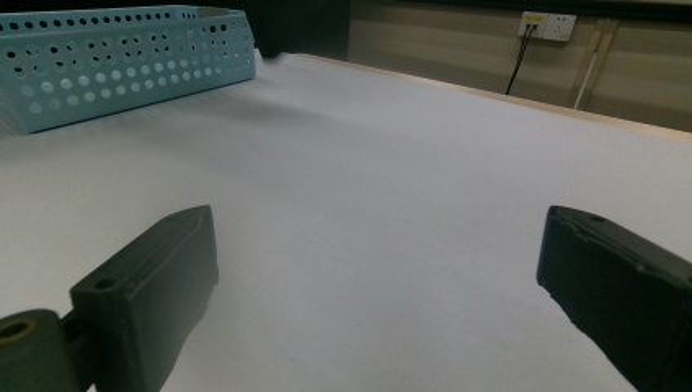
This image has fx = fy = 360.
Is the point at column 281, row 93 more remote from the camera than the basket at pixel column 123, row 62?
yes

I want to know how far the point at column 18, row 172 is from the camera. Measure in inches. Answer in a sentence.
The camera is separated from the point at column 18, row 172 by 10.7 inches.

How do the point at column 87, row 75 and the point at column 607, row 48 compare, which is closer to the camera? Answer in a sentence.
The point at column 87, row 75 and the point at column 607, row 48 differ in depth, and the closer of them is the point at column 87, row 75.

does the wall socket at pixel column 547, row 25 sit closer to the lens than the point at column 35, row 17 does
no

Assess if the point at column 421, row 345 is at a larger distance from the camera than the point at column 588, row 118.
no

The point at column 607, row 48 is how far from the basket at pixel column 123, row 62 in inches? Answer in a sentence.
A straight line from the basket at pixel column 123, row 62 to the point at column 607, row 48 would be 56.2 inches long.

